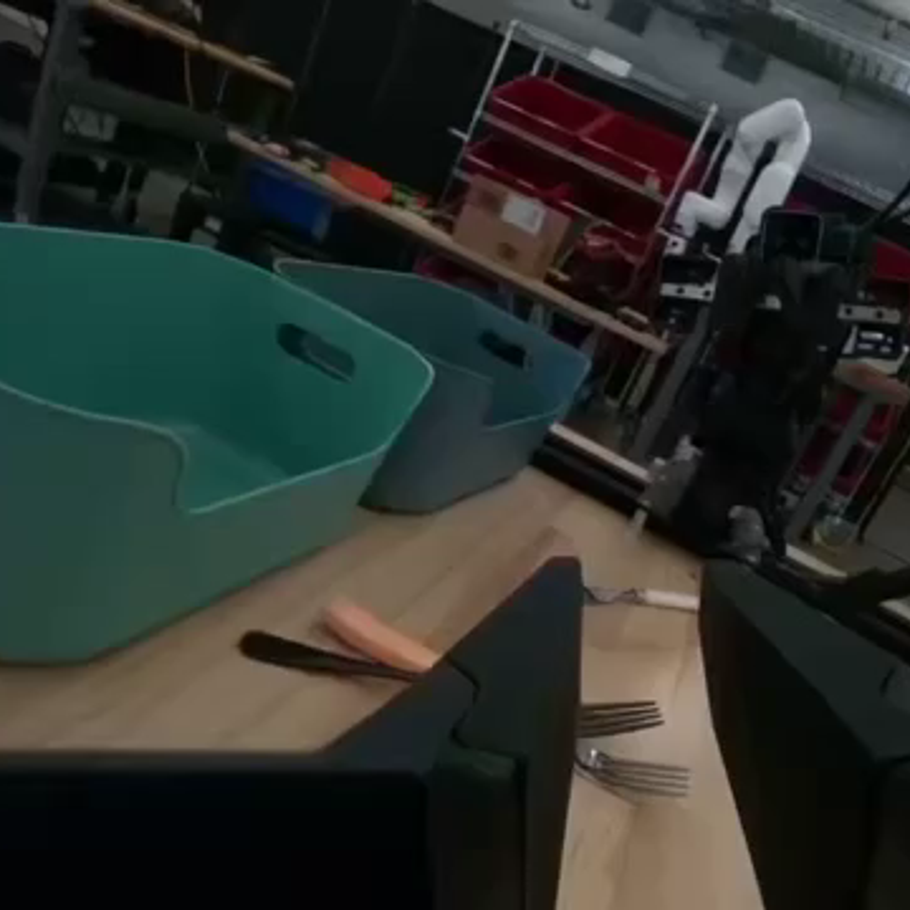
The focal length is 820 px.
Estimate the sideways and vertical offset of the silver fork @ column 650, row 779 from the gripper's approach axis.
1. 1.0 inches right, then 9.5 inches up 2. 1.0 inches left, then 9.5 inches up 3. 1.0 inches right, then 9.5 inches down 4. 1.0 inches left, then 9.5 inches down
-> 3. 1.0 inches right, then 9.5 inches down
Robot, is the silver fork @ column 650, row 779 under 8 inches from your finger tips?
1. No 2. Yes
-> 1. No
